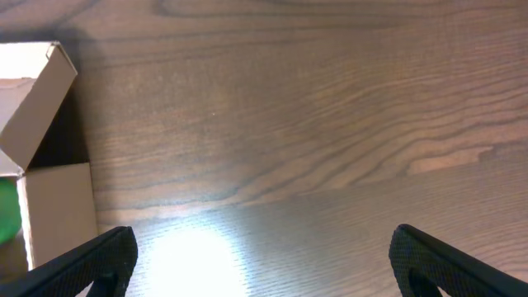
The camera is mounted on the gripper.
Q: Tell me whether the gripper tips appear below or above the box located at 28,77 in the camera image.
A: The gripper tips appear below the box located at 28,77 in the camera image.
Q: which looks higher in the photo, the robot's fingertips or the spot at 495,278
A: In the photo, the robot's fingertips appear higher than the spot at 495,278.
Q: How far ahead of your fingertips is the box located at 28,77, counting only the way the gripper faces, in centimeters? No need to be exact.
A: The fingertips would come level with the box located at 28,77 after a forward move of 24 cm.
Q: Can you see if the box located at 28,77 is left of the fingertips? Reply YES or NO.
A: YES
